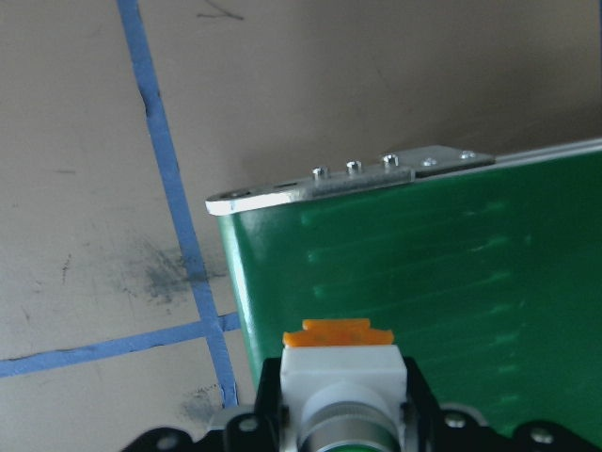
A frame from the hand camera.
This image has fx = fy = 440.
Straight-line distance, the button near (x=339, y=333) to pixel (x=340, y=188): 55 millimetres.
The button near (x=339, y=333) is at a depth of 153 millimetres.
The distance of pixel (x=54, y=361) from pixel (x=44, y=178) is about 107 millimetres.
